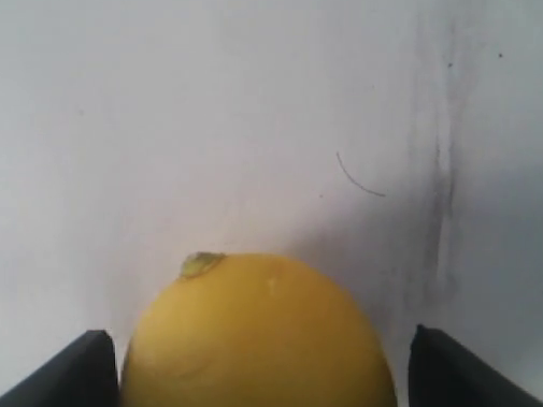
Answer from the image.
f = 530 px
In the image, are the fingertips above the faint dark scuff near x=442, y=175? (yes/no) no
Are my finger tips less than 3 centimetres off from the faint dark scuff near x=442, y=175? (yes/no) no
